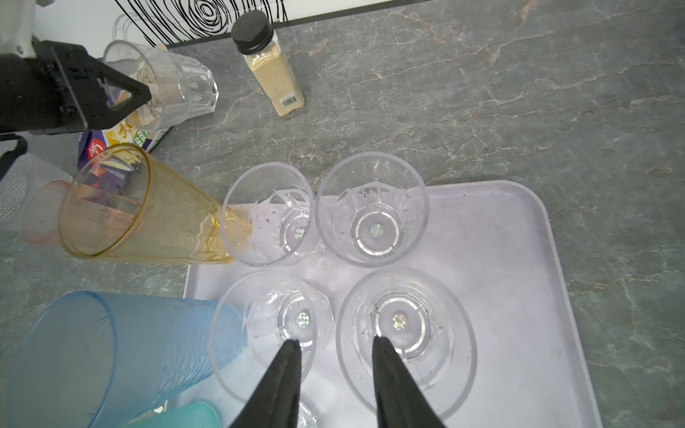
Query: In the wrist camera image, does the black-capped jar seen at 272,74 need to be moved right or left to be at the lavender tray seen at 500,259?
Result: right
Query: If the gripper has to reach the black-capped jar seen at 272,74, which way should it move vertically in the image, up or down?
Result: up
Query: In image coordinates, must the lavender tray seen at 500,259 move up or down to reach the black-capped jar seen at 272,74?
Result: up
